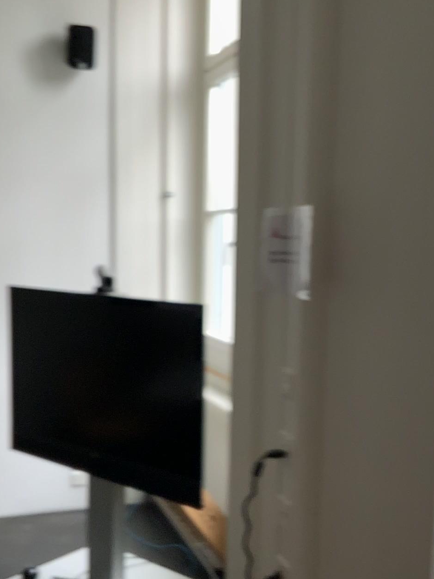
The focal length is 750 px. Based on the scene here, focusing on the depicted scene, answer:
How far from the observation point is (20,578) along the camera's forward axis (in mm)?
3550

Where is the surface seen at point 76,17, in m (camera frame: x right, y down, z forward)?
(-0.79, -1.53, 4.29)

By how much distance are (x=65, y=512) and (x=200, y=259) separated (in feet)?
5.63

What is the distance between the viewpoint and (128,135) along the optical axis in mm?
4413

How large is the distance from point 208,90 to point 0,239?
1.52m

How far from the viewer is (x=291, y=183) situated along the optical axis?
224 centimetres

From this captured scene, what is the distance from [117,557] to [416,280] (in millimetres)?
2562

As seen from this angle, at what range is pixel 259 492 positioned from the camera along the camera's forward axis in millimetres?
2437

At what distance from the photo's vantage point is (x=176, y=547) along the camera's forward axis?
3854mm

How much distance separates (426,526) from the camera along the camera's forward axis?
152cm

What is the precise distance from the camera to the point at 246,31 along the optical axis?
8.09 ft

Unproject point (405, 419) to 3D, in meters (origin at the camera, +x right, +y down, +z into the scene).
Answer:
(0.41, 0.28, 1.61)

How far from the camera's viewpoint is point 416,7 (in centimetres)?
160

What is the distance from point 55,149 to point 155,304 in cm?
158

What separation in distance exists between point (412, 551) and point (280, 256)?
946 mm

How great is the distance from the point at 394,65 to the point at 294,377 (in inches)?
33.6

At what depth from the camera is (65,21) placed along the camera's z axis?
4275mm

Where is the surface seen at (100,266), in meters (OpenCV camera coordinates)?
(-0.69, -0.13, 4.41)
